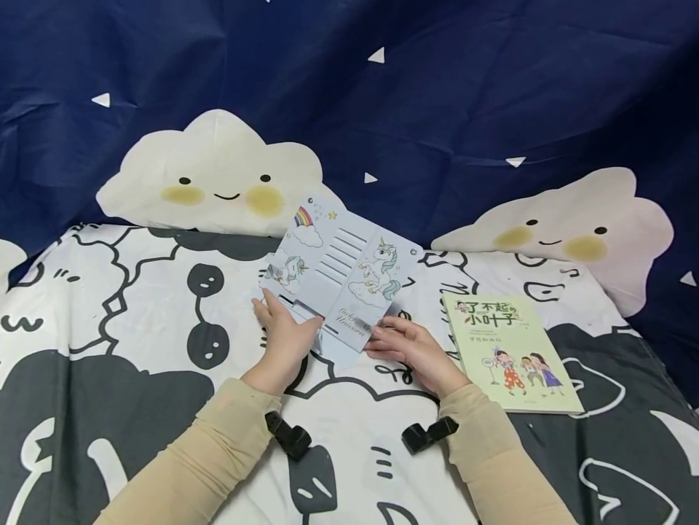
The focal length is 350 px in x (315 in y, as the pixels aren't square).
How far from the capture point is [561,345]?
56.4 centimetres

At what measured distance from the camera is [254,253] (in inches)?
26.10

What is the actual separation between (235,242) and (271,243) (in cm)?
7.0

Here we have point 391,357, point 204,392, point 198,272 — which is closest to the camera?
point 204,392

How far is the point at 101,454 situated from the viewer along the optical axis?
0.377 m

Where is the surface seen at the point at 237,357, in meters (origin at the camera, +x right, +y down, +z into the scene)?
(-0.158, 0.149, 0.486)

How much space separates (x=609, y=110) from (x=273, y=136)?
1.550 ft

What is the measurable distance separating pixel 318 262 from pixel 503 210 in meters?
0.448

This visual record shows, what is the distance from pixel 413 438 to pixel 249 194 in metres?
0.520

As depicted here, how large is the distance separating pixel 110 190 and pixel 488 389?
2.339 ft

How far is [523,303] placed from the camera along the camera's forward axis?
61.3 cm

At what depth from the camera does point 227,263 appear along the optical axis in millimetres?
631

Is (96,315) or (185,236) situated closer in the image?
(96,315)

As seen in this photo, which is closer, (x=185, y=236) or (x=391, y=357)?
(x=391, y=357)

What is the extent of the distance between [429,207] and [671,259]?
1.284ft

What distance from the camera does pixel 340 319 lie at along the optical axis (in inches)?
20.74

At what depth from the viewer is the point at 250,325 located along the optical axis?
531mm

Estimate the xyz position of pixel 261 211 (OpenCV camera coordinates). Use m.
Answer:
(-0.173, -0.112, 0.675)

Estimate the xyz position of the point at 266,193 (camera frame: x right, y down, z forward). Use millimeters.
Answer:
(-159, -145, 657)

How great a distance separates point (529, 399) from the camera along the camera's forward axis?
0.471m

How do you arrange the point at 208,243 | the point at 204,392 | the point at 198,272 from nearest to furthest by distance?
the point at 204,392 < the point at 198,272 < the point at 208,243

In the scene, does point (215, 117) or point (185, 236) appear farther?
point (185, 236)

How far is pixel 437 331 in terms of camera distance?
0.560 metres
